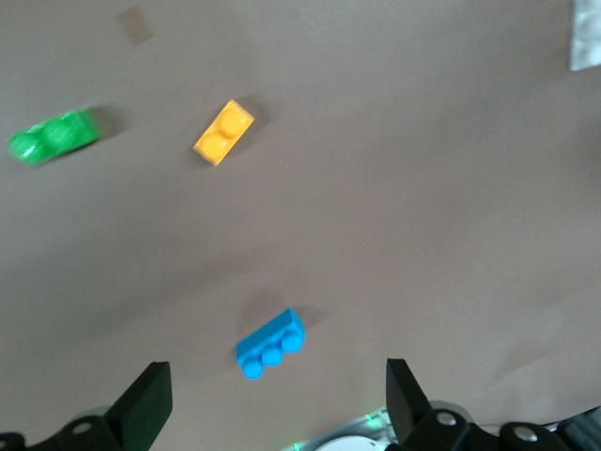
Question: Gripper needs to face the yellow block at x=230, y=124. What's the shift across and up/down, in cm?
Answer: Left: 6.3 cm, up: 14.9 cm

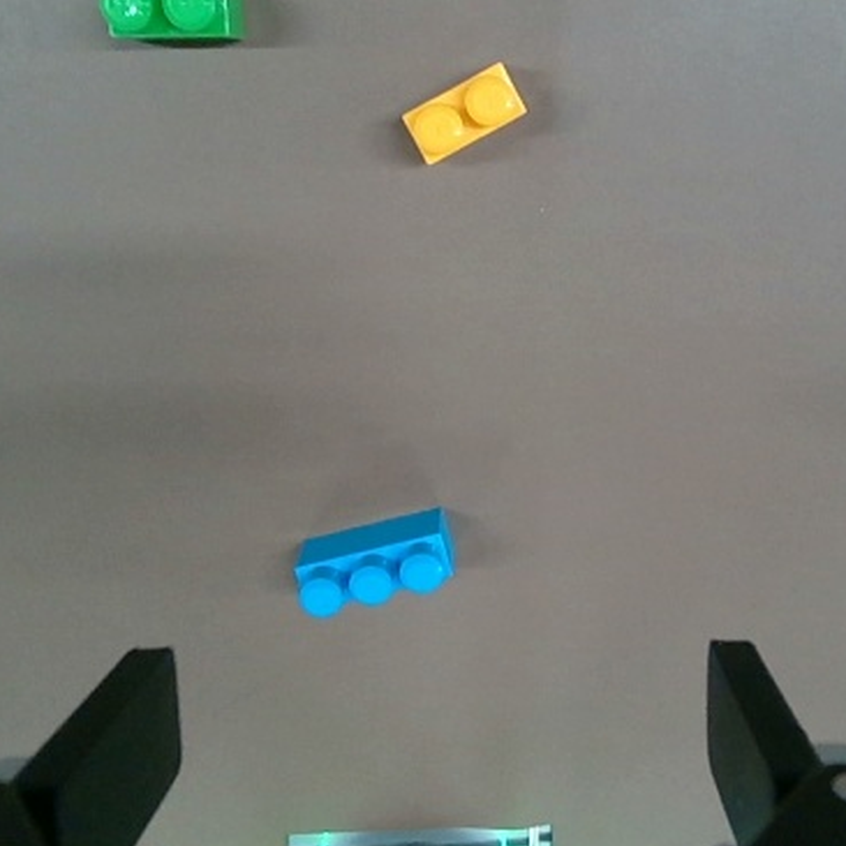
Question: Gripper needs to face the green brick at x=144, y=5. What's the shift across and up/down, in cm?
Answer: Left: 17.3 cm, up: 19.7 cm

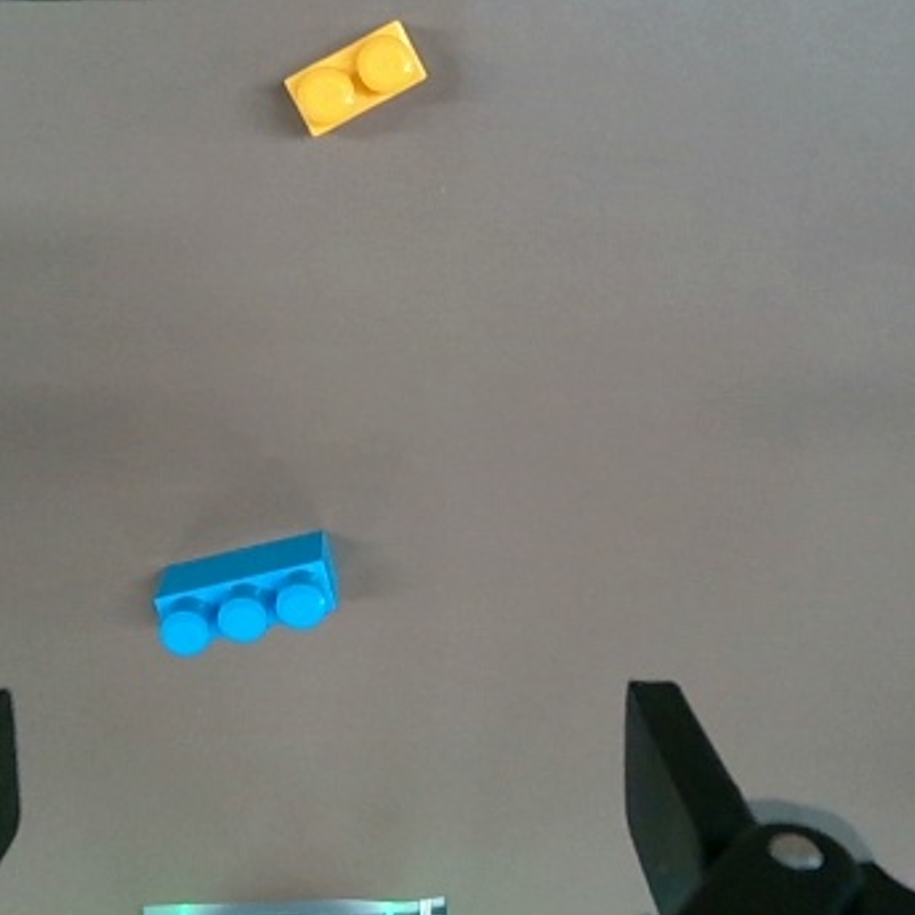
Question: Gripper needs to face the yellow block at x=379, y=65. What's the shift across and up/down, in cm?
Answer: Right: 0.4 cm, up: 15.0 cm

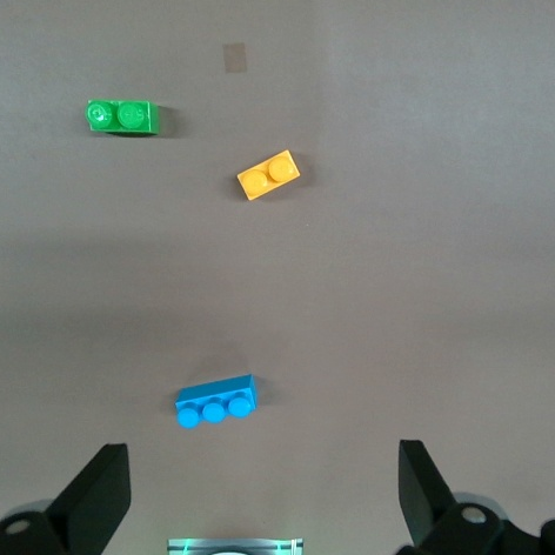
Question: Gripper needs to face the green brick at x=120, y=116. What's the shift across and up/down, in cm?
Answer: Left: 16.7 cm, up: 19.8 cm

